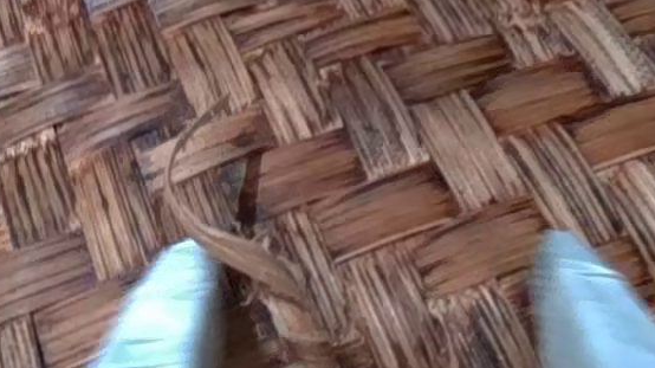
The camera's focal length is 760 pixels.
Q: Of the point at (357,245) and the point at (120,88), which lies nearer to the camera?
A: the point at (357,245)
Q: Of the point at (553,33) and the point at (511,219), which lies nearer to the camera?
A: the point at (511,219)
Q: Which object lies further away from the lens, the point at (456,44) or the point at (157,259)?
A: the point at (456,44)
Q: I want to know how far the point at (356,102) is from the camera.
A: 153 millimetres
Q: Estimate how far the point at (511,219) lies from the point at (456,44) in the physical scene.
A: 41 millimetres
